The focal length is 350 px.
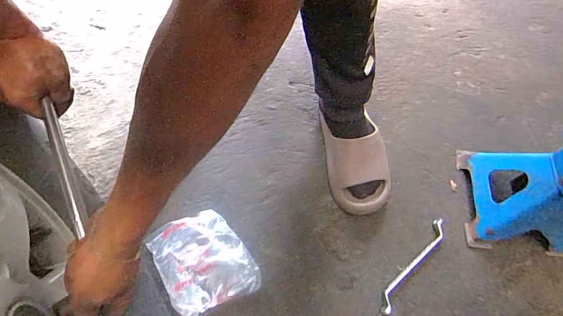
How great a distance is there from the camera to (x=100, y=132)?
75.6cm

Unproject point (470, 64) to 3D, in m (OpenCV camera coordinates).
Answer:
(0.461, -0.231, 0.835)

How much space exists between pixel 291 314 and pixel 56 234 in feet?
1.314

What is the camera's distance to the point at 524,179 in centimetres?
63.5

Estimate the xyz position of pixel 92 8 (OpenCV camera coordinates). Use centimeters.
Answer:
(-49.4, -39.2, 87.3)

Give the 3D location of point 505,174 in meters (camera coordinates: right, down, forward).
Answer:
(0.429, 0.029, 0.672)

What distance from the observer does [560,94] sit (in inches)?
31.75

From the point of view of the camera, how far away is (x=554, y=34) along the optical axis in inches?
34.28

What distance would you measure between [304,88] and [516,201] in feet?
1.558

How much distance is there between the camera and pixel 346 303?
65.1cm

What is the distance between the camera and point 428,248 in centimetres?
67.0

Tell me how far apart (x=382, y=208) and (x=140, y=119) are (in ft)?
1.800

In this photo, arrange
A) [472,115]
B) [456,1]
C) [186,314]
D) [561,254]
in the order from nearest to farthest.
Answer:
[186,314]
[561,254]
[472,115]
[456,1]

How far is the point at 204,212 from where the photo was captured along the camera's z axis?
681 millimetres

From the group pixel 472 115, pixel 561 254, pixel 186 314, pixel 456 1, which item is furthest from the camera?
pixel 456 1

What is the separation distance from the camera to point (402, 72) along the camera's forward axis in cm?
83.1

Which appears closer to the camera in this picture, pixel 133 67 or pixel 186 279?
pixel 186 279

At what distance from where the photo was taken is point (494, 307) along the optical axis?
660mm

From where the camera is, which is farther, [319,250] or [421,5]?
[421,5]

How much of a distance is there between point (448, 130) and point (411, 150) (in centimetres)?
10.0

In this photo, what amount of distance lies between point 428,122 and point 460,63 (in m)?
0.205

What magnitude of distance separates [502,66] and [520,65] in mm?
55

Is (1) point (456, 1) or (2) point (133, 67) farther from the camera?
(1) point (456, 1)
